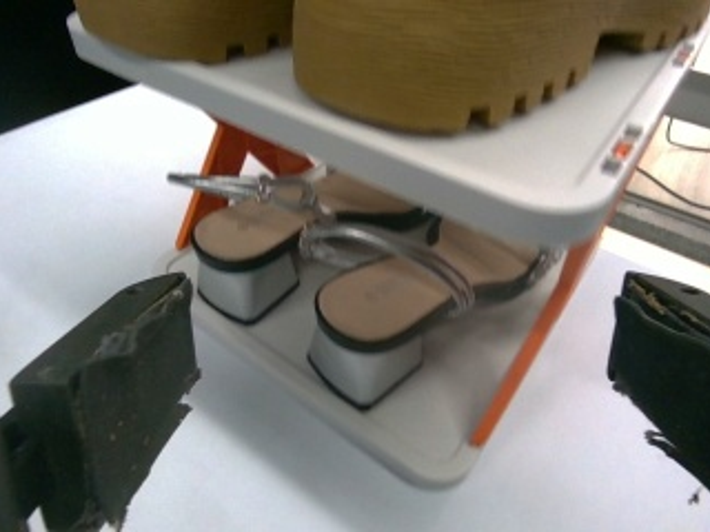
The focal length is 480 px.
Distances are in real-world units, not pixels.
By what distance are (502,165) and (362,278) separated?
13.4cm

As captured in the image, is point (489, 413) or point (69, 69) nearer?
point (489, 413)

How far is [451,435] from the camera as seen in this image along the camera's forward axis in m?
0.250

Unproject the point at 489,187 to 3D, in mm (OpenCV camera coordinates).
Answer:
(35, -21, 127)

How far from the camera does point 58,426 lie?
6.1 cm

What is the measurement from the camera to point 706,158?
1.742 metres

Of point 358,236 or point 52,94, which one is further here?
point 52,94

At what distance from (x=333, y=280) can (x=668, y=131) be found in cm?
208.0

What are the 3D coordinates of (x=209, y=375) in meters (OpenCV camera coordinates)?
(-0.085, 0.064, 0.282)

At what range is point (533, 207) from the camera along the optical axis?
4.76 inches

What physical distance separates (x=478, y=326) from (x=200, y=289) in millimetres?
177

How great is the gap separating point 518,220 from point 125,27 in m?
0.157

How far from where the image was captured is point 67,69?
1.044 meters

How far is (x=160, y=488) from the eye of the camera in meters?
0.235

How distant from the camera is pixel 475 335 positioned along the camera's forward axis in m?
0.298

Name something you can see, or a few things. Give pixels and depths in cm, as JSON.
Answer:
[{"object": "top shelf", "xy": [509, 167], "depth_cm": 13.5}, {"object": "sandals", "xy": [256, 238], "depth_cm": 28.3}]

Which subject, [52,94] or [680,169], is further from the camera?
[680,169]

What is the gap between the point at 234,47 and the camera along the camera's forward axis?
0.627ft
